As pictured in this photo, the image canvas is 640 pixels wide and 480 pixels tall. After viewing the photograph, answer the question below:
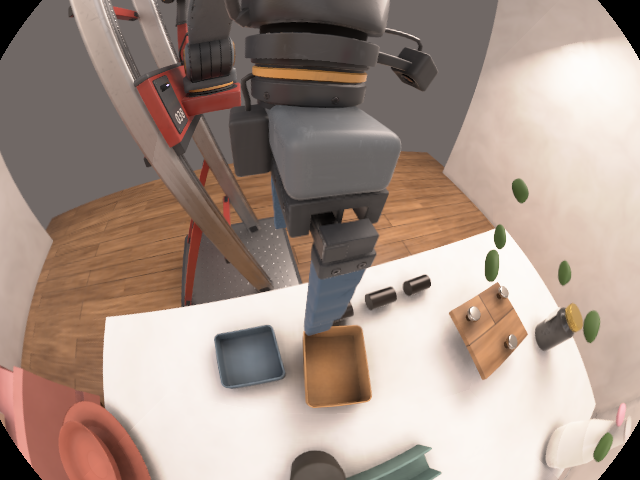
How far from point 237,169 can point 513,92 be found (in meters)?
2.425

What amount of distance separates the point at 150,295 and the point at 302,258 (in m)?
0.994

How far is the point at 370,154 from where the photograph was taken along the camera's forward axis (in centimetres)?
7.6

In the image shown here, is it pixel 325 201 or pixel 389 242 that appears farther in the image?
pixel 389 242

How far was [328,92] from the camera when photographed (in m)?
0.082

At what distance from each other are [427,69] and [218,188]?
1.898 m

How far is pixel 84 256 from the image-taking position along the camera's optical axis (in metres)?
1.092

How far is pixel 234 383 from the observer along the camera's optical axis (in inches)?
11.02

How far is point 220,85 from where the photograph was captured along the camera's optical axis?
1.420 feet

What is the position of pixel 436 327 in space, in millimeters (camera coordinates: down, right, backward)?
(173, 231, -373)

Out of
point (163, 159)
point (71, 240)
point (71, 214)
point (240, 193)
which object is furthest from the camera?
point (71, 214)

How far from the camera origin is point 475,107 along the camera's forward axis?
1593 mm

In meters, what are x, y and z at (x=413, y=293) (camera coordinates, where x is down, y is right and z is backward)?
(0.105, 0.183, -0.398)

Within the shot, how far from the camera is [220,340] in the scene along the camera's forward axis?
0.319 metres

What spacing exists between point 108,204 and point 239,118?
255.6cm

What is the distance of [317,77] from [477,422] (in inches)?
20.91

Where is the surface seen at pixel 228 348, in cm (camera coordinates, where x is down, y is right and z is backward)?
(18.1, -15.2, -31.7)

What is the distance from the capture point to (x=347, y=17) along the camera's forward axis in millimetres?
55

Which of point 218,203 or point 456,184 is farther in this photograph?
point 456,184

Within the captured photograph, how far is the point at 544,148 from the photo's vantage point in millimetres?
1042

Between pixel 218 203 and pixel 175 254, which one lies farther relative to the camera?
pixel 218 203

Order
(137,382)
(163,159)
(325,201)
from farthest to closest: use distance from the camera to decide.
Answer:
(163,159) → (137,382) → (325,201)

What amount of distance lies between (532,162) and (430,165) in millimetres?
1321
